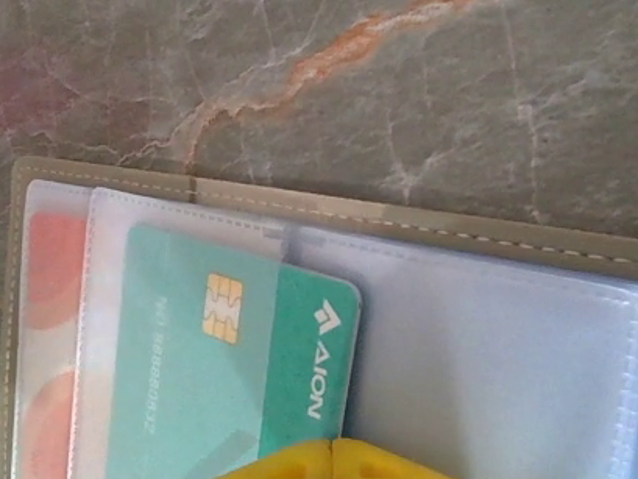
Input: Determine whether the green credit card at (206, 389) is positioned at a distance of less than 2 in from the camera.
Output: no
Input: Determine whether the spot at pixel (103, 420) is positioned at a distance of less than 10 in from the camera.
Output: yes
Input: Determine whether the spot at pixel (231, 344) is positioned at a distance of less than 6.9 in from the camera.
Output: yes
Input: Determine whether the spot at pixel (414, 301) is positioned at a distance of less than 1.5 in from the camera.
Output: no
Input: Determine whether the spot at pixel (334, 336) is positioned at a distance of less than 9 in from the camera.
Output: yes
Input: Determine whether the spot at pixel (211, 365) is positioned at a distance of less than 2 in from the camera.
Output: no
